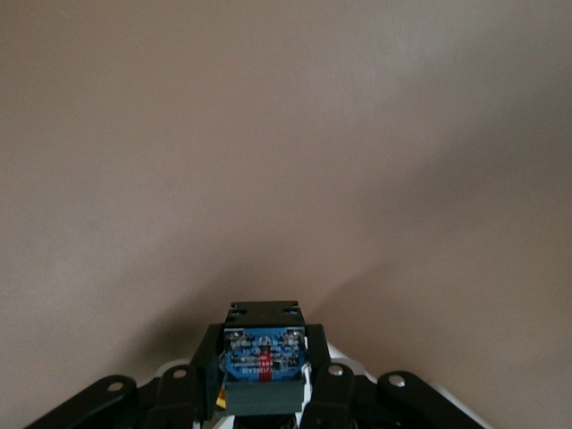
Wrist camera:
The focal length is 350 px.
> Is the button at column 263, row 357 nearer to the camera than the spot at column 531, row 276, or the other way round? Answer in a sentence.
Comparing how far the spot at column 531, row 276 and the button at column 263, row 357 are from the camera, the nearer is the button at column 263, row 357.
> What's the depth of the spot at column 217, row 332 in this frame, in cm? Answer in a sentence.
The spot at column 217, row 332 has a depth from the camera of 14.8 cm.
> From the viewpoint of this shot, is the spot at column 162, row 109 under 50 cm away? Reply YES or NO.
YES
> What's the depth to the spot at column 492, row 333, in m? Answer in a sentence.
The spot at column 492, row 333 sits 0.355 m from the camera.
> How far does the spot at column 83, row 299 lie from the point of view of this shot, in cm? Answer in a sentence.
In this image, the depth of the spot at column 83, row 299 is roughly 35.0 cm.
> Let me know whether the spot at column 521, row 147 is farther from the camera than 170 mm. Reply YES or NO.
YES
